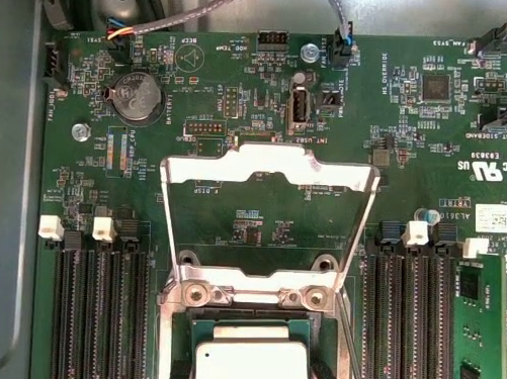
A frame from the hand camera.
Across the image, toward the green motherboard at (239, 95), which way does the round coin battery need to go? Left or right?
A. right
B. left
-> A
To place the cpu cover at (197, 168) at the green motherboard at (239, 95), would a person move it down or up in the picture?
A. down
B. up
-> B
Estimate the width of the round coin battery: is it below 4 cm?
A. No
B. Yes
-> B
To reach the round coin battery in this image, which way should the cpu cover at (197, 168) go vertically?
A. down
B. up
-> B
